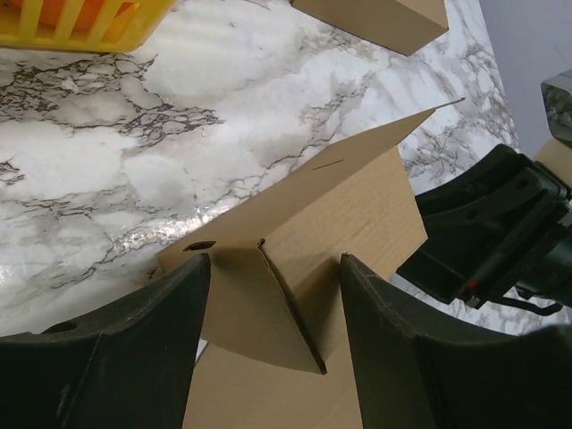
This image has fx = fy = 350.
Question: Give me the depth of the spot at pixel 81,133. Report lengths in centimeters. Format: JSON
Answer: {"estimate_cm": 19.0}

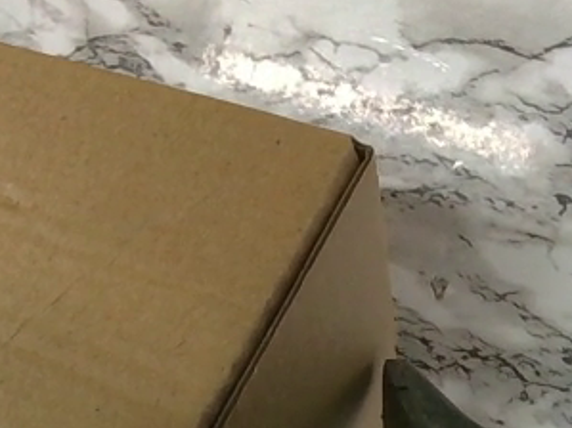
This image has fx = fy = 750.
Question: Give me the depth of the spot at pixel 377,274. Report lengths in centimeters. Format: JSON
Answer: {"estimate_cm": 14.1}

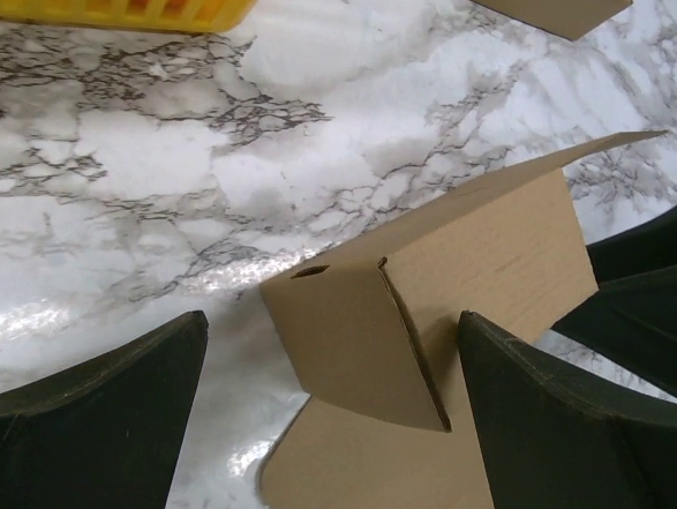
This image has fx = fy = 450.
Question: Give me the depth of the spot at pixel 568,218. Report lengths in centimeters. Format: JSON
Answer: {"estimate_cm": 18.7}

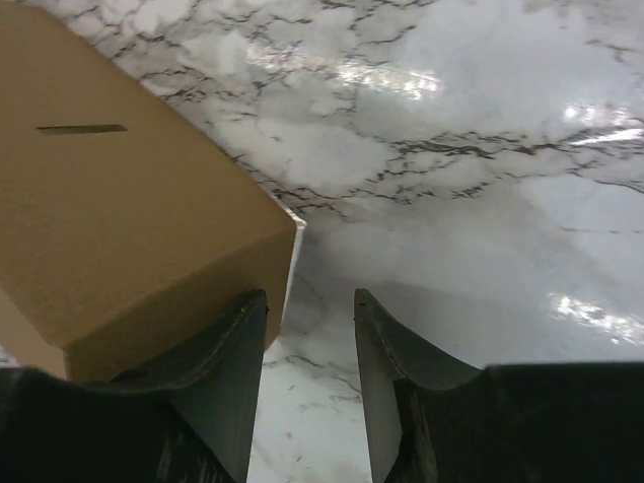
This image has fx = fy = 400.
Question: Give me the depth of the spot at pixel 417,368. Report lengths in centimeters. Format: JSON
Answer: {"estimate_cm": 7.4}

